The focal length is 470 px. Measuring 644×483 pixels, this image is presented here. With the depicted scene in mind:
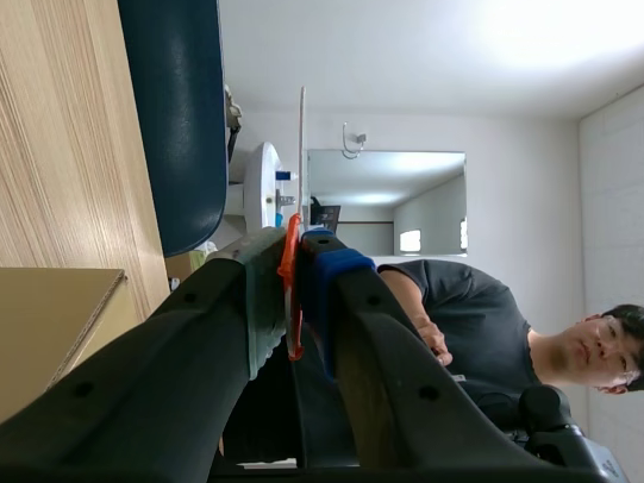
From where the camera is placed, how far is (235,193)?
2.56 m

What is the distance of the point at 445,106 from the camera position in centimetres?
260.2

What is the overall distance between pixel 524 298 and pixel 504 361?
176.5cm

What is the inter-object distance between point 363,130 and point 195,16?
228.7 centimetres

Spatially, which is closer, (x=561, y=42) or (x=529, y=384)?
(x=529, y=384)

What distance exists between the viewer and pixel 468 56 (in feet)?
6.60

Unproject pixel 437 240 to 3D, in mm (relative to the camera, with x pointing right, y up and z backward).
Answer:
(761, 5, -3049)

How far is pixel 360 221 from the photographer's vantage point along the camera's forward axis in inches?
126.78

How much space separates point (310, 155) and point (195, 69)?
2255 mm

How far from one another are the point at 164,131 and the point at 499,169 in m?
2.53

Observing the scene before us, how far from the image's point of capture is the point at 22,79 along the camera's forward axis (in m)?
0.29

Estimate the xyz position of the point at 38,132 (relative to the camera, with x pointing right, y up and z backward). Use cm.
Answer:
(-18.9, 7.3, -31.4)

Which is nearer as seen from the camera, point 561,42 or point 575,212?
point 561,42

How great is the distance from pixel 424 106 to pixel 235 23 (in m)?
1.22

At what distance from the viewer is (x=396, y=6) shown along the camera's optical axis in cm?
167.3

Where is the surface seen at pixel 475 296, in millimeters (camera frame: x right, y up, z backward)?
(377, -136, -1131)

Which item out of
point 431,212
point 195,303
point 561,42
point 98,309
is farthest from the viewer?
point 431,212

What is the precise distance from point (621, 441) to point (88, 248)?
282.1cm

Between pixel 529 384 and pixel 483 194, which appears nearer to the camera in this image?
pixel 529 384

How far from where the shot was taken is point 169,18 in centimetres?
48.8

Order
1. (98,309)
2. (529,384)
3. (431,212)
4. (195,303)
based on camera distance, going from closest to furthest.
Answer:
1. (195,303)
2. (98,309)
3. (529,384)
4. (431,212)

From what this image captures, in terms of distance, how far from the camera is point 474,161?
2.72 metres

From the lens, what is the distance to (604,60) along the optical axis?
198.4cm
